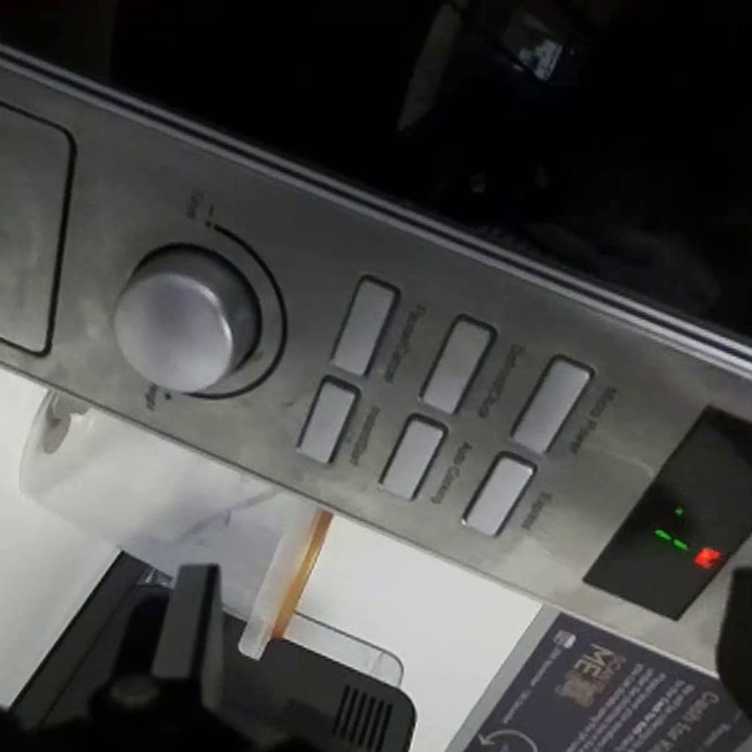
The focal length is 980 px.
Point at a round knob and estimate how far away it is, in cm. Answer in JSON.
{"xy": [188, 320], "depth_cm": 21.4}
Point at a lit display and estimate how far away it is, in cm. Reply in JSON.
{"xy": [702, 512], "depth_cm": 21.1}
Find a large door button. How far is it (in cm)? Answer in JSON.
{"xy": [14, 226], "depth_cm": 22.8}
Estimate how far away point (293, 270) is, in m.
0.211
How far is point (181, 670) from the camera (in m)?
0.119
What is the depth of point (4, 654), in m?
0.510
